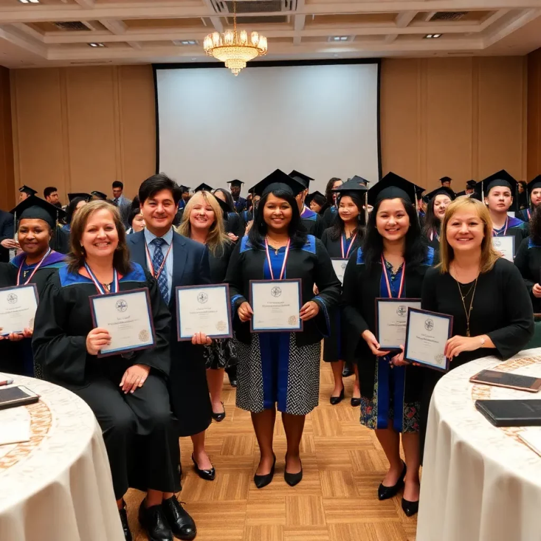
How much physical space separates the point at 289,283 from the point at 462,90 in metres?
12.5

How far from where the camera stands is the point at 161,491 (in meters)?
2.84

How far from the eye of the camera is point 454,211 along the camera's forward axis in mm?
2816

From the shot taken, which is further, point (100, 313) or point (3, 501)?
point (100, 313)

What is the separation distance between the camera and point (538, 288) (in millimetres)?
4156

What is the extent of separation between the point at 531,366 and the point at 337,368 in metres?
2.74

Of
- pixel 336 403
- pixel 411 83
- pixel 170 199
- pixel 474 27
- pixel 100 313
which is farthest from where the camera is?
pixel 411 83

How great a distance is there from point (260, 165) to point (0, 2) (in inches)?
259

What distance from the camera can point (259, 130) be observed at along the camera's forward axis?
14.4m

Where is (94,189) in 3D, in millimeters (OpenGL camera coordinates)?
(-4481, 2055, -15070)

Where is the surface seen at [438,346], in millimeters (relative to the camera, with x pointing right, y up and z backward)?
(780, -352, -2740)

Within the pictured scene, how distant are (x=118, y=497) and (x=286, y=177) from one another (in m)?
1.99

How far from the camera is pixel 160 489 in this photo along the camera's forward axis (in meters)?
2.82

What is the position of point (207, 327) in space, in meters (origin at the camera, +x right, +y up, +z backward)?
(-0.35, -0.32, -3.25)

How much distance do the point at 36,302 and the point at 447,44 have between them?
1185 cm

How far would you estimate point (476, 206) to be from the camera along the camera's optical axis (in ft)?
9.19

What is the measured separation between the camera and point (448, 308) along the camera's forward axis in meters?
2.80

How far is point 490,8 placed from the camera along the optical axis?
9844mm

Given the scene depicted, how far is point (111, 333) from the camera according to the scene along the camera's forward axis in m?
2.72

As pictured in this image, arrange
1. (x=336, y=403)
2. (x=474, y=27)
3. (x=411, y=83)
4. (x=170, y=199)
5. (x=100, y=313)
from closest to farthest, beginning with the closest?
(x=100, y=313) < (x=170, y=199) < (x=336, y=403) < (x=474, y=27) < (x=411, y=83)

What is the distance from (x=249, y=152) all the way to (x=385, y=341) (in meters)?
11.9

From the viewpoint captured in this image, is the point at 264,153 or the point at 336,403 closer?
the point at 336,403

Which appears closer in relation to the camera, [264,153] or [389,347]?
[389,347]
